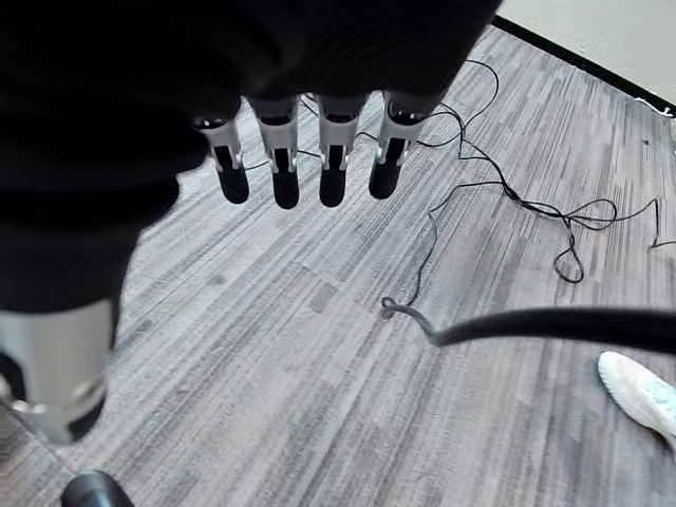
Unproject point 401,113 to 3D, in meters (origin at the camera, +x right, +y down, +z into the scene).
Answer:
(0.025, -0.055, 0.114)

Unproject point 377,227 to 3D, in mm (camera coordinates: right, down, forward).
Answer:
(123, -117, 862)

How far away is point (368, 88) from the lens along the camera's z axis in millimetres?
80

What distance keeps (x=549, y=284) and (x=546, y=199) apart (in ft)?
0.871

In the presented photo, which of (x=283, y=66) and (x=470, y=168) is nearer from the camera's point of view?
(x=283, y=66)

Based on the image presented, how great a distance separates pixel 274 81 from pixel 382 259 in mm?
762

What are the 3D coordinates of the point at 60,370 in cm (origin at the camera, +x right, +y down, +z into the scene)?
(-10.2, 3.7, 12.5)

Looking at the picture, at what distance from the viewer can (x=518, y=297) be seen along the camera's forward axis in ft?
2.693

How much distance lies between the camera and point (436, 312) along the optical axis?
763 millimetres

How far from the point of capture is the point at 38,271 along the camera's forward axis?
0.097 metres

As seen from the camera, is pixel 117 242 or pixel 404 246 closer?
pixel 117 242

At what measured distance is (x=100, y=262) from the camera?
0.348 ft

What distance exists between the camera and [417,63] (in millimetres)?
77

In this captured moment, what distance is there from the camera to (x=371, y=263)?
80.9 cm

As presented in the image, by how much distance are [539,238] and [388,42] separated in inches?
39.58

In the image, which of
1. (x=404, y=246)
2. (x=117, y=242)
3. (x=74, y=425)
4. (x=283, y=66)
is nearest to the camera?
(x=283, y=66)

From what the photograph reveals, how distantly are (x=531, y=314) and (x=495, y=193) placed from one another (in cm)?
93.2

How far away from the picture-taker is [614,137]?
3.481 feet

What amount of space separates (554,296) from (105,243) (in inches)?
38.25

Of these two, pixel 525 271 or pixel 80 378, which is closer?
pixel 80 378

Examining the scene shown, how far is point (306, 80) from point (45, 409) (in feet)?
0.525

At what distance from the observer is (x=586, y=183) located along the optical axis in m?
0.978

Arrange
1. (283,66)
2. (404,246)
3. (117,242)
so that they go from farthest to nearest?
(404,246) → (117,242) → (283,66)
